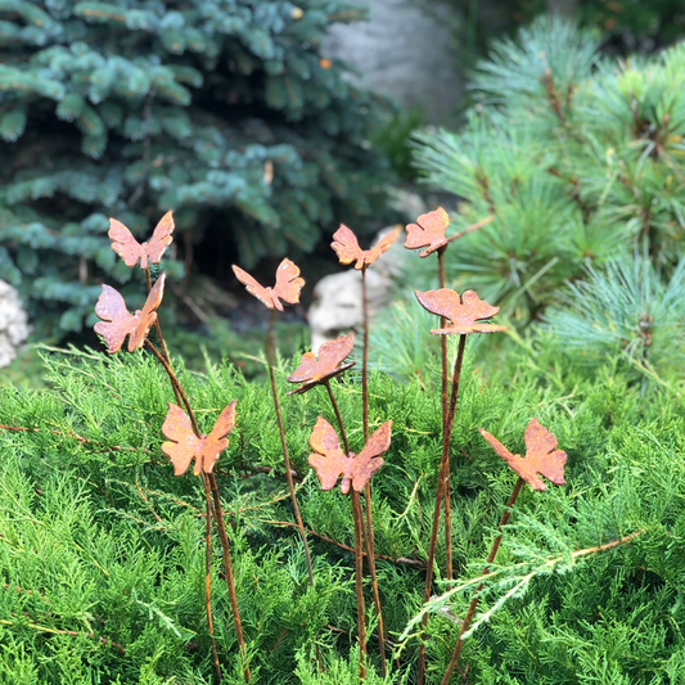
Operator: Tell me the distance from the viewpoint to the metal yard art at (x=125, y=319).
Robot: Approx. 87.7 cm.
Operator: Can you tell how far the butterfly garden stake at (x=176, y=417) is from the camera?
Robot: Approx. 85.3 cm.
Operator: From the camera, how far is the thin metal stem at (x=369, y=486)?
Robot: Approx. 90.9 cm.
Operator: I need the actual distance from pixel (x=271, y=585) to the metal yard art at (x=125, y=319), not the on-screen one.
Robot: Approx. 26.8 cm.
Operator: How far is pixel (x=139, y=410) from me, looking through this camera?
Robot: Approx. 108.2 cm.
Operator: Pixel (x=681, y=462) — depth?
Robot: Approx. 98.0 cm.
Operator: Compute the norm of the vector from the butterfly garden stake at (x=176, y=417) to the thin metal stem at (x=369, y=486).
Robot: Approx. 17.5 cm.
